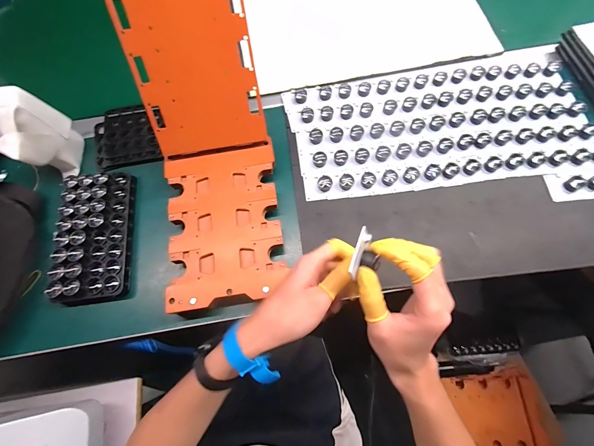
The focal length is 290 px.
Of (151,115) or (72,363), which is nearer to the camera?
(151,115)

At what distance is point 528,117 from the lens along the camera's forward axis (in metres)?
0.482

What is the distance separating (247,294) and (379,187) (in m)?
0.257

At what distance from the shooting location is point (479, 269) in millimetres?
418

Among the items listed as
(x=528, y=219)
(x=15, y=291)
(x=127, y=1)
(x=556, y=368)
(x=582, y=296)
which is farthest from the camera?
(x=556, y=368)

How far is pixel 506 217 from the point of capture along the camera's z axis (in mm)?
442

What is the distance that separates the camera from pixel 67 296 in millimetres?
378

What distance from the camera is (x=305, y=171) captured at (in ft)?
1.516

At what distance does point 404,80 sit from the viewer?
502 mm

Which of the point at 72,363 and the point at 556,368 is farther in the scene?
the point at 556,368

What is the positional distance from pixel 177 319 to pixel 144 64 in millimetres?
346

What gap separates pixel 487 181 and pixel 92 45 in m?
1.049

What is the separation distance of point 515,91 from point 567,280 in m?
0.578

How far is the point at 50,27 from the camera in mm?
698

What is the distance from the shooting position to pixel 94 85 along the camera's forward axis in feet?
2.815

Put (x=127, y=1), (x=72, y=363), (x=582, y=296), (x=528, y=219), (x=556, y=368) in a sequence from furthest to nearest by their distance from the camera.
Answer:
(x=556, y=368)
(x=582, y=296)
(x=72, y=363)
(x=528, y=219)
(x=127, y=1)

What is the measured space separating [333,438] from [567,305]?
0.736m

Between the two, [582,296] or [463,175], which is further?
[582,296]

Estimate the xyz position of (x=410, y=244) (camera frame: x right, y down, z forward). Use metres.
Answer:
(0.107, 0.020, 0.273)

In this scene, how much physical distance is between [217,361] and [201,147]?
0.305m

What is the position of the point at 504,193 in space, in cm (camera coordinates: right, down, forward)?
(31.9, -4.6, 44.9)

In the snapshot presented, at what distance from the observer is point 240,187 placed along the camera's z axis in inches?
16.80

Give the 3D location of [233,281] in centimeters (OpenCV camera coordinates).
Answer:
(-8.5, 7.8, 37.9)
